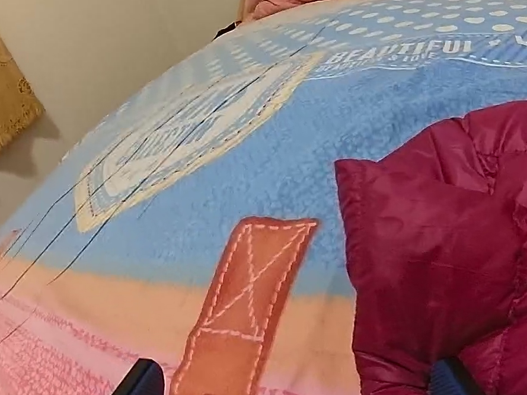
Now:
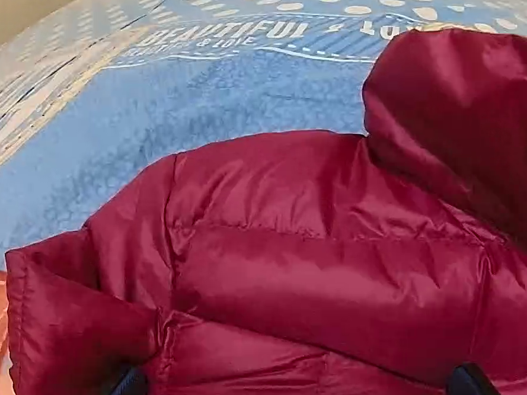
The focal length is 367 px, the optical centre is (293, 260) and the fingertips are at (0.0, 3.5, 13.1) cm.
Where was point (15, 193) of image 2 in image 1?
[260, 167]
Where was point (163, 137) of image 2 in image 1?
[407, 118]
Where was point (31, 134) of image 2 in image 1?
[254, 127]
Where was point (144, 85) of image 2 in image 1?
[361, 87]
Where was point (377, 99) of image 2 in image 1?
out of view
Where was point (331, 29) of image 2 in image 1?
[492, 44]
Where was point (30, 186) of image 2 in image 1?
[278, 160]
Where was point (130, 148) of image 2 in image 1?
[382, 126]
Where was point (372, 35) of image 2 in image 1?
out of view
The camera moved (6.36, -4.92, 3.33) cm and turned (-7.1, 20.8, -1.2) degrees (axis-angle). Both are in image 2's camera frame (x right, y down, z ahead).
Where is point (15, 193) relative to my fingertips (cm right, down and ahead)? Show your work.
Match in image 1: (260, 167)
Lens distortion: too large to triangulate
Estimated depth ~ 16.5 cm
Right of the camera ~ -16.1 cm
Down from the camera ~ -3.9 cm
Offset = (right, down, depth) - fingertips = (-16.1, -3.9, 16.5) - (0.0, 3.5, 13.1) = (-16.1, -7.4, 3.4) cm
Between the fingers? no
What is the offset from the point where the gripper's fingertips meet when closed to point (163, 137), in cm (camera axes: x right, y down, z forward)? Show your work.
Match in image 1: (407, 118)
Lens distortion: too large to triangulate
Estimated depth ~ 17.6 cm
Right of the camera ~ -6.8 cm
Down from the camera ~ -6.5 cm
Offset = (right, down, depth) - fingertips = (-6.8, -6.5, 17.6) - (0.0, 3.5, 13.1) = (-6.8, -10.0, 4.5) cm
Between the fingers? no
